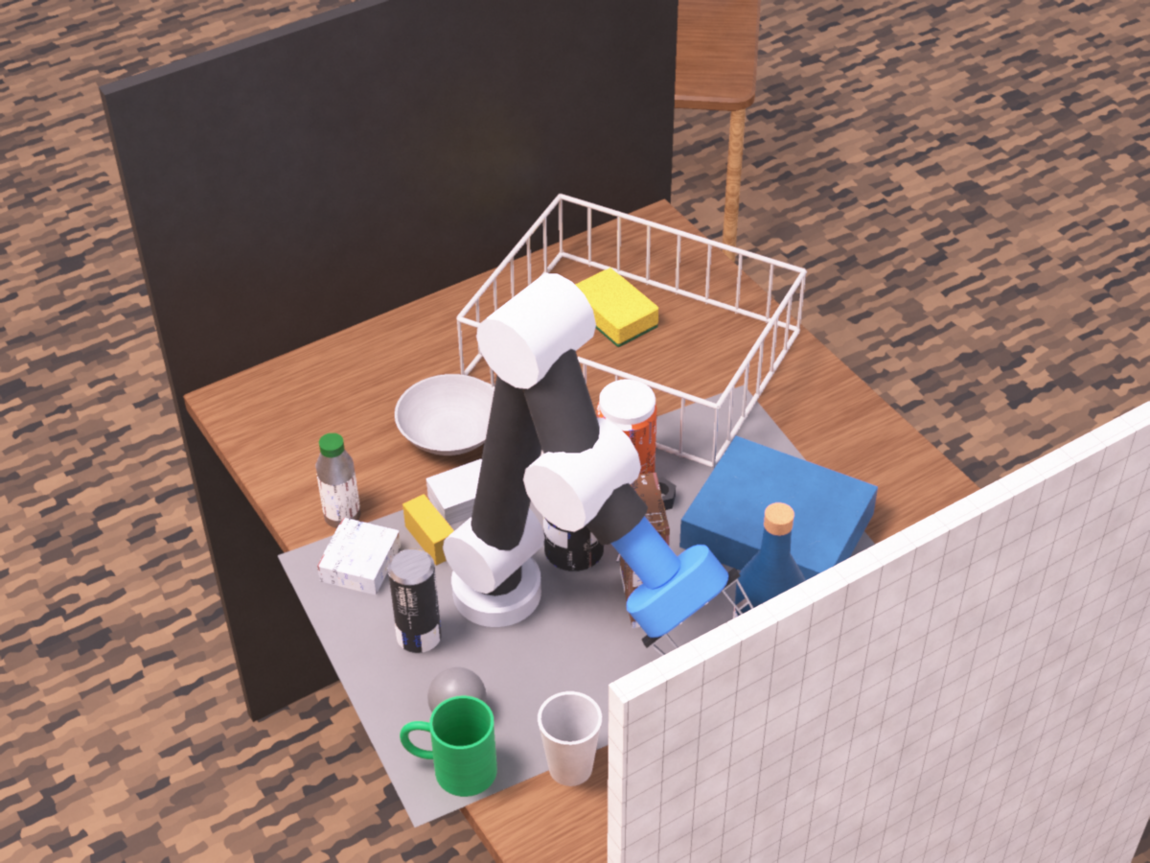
(1) So how far away from us is the cup located at [565, 728] in this picture?
Solution: 2.0 m
(2) So how far away from us is the spot at pixel [575, 200] in this picture?
Solution: 2.5 m
(3) So how far away from us is the box located at [766, 481] in this picture?
Solution: 2.2 m
(4) So how far away from us is the bowl located at [446, 413] in this picture?
Solution: 2.4 m
(5) So how far away from us is the block located at [426, 526] in this picture?
Solution: 2.2 m
(6) So how far away from us is the spot at pixel [188, 270] in this picture?
Solution: 2.3 m
(7) Please tell me the depth of the spot at pixel [791, 452] as seen from the camera.
Solution: 2.3 m
